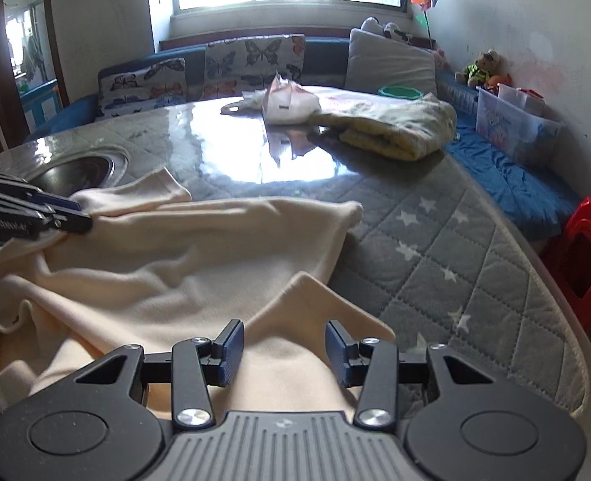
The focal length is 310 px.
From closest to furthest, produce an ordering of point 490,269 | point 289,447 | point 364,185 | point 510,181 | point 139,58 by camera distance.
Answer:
1. point 289,447
2. point 490,269
3. point 364,185
4. point 510,181
5. point 139,58

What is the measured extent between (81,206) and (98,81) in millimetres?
2030

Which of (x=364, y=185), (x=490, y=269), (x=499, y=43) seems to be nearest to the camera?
(x=490, y=269)

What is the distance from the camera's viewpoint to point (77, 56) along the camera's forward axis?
5.032 ft

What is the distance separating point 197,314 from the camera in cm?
19.3

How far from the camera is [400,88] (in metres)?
1.567

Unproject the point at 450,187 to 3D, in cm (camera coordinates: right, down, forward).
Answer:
(18.3, -6.3, 32.9)

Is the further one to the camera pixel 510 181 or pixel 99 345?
pixel 510 181

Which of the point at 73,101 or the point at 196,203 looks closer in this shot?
the point at 196,203

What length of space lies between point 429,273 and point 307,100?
0.335 metres

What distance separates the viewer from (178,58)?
158.2cm

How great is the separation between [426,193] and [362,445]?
313 mm

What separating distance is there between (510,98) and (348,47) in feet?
3.476

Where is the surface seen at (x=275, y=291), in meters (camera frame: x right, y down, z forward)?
(-0.013, 0.034, 0.207)

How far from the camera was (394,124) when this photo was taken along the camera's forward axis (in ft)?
1.183

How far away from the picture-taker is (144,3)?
4.699 feet

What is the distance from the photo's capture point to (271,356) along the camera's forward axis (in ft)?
0.504

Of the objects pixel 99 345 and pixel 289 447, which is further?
pixel 99 345

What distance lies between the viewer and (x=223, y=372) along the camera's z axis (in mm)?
91

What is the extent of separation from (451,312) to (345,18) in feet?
8.949

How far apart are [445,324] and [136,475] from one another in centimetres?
20.6

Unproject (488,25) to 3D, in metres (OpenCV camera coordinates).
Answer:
(1.175, -1.303, 1.248)

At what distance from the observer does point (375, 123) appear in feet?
1.216
